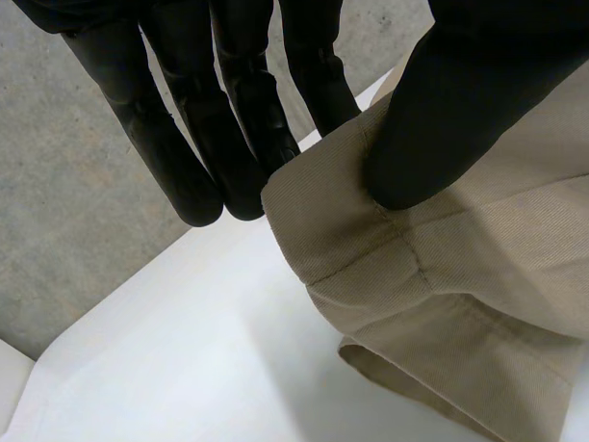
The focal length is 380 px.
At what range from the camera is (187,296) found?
16.90 inches

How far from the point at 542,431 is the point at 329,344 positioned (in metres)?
0.127

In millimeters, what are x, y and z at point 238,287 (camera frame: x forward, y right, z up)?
(378, -56, -66)

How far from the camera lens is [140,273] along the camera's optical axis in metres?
0.589

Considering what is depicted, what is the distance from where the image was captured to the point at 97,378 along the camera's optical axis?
0.404m

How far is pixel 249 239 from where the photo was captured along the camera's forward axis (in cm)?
44.8

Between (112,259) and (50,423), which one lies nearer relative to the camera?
(50,423)

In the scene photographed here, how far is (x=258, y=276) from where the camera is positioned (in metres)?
0.370

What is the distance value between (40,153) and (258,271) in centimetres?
36.4

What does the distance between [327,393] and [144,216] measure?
45.6cm

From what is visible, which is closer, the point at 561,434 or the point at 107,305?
the point at 561,434

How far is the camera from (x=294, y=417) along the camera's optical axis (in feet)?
0.729

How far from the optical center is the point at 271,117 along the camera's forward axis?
0.452ft

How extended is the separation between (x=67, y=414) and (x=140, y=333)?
0.100 meters

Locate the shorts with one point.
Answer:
[469,276]

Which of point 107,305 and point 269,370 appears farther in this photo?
point 107,305

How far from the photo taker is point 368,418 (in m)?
0.196

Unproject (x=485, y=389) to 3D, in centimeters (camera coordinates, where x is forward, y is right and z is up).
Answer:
(15.1, 7.7, -6.8)
